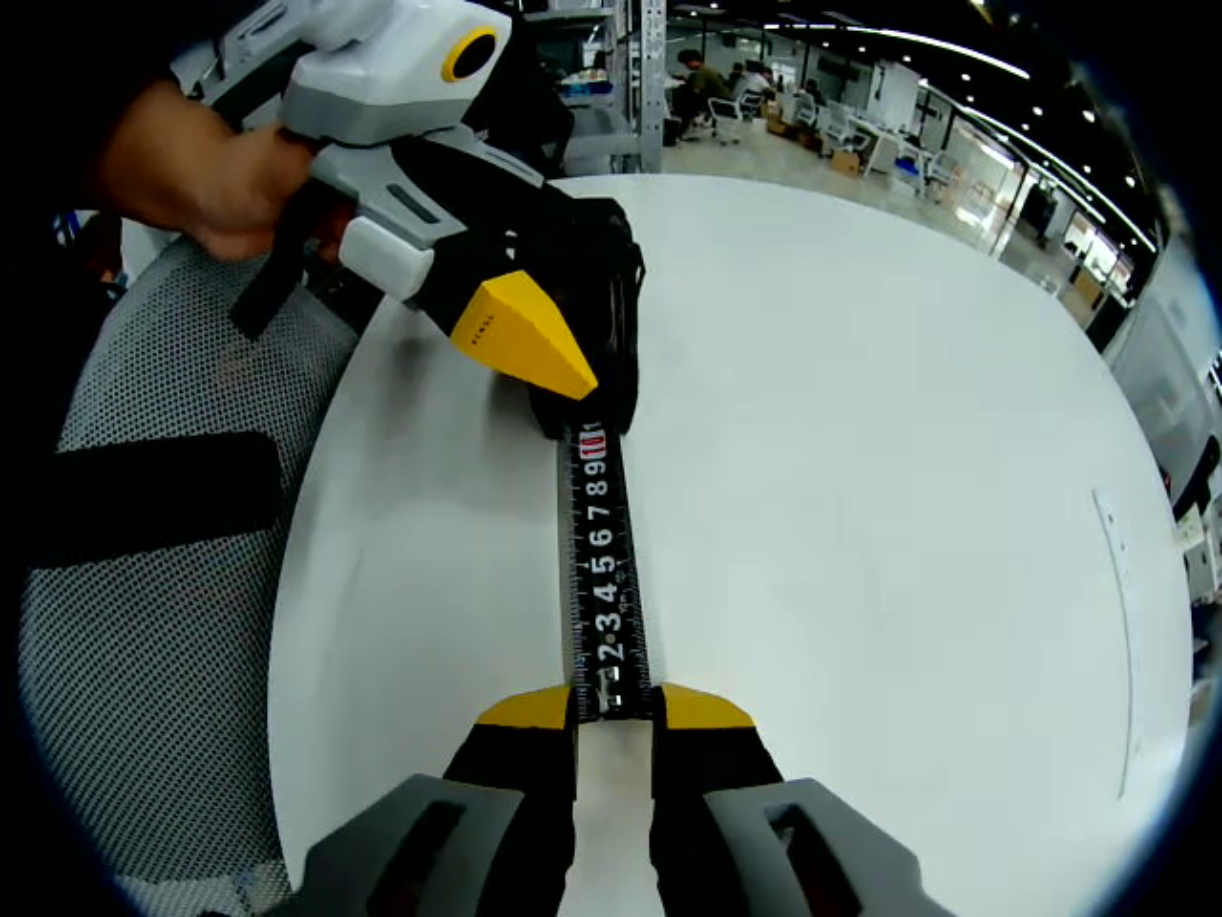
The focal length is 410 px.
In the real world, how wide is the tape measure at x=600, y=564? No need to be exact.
Maybe 0.02 metres.
